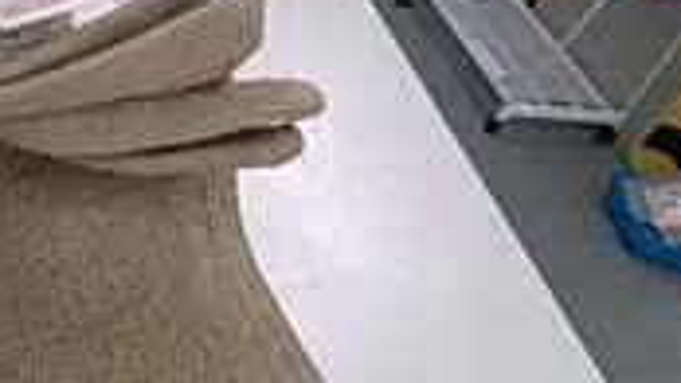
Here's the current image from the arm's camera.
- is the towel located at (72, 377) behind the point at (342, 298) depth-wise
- no
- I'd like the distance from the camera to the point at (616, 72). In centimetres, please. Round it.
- 229 centimetres
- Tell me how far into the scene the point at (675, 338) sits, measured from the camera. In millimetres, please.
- 1843 millimetres
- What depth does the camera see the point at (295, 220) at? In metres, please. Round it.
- 0.36 metres
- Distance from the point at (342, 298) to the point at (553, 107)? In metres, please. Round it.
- 1.90 metres
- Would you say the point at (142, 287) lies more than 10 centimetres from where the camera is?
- yes
